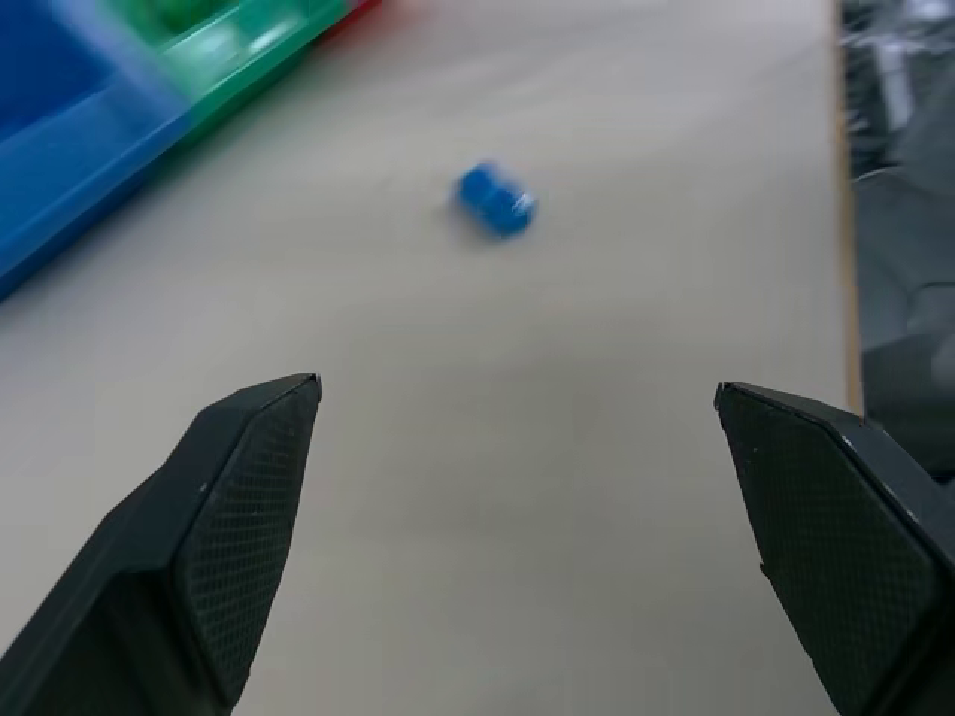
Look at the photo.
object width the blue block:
19 millimeters.
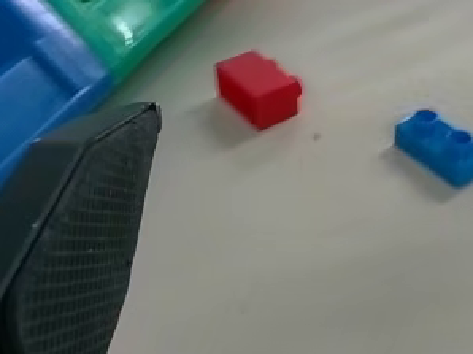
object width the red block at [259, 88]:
24 millimeters.
